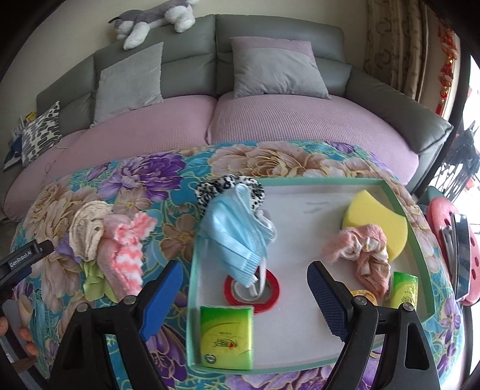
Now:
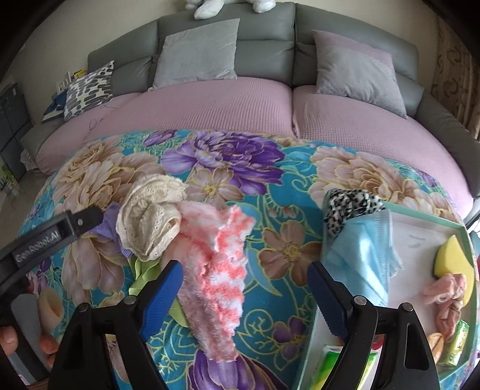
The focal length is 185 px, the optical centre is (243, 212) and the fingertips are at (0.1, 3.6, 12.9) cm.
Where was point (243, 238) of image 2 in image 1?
[147, 233]
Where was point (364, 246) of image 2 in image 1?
[219, 218]
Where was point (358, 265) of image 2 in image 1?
[214, 233]
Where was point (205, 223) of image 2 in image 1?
[112, 224]
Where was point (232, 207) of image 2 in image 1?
[137, 213]
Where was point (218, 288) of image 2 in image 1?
[122, 265]
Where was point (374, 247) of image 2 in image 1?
[235, 217]
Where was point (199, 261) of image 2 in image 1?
[111, 250]
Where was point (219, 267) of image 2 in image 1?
[122, 251]
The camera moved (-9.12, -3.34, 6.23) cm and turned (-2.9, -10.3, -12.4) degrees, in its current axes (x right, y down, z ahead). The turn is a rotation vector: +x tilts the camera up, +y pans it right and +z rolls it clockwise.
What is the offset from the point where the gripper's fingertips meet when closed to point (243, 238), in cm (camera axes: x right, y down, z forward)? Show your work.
Match in image 1: (147, 233)
Lens distortion: too large to triangulate
Depth ≈ 18.9 cm
Right of the camera = (x - centre x) × depth / focal length = (243 - 243) × 18.9 / 185 = 0.0 cm
Down from the camera = (y - centre y) × depth / focal length = (238 - 212) × 18.9 / 185 = 2.7 cm
Offset = (right, down, depth) - fingertips = (0.0, 2.7, 18.9) - (0.1, 3.6, 12.9) = (-0.1, -0.9, 6.0) cm
Would the fingertips close on that exact spot? no
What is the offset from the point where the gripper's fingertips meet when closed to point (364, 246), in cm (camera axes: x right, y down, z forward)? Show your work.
Match in image 1: (219, 218)
Lens distortion: too large to triangulate
Depth ≈ 12.7 cm
Right of the camera ≈ 10.0 cm
Down from the camera ≈ 2.8 cm
Offset = (right, down, depth) - fingertips = (10.0, 2.8, 12.7) - (0.1, 3.6, 12.9) = (9.9, -0.8, -0.2) cm
Would the fingertips close on that exact spot? no
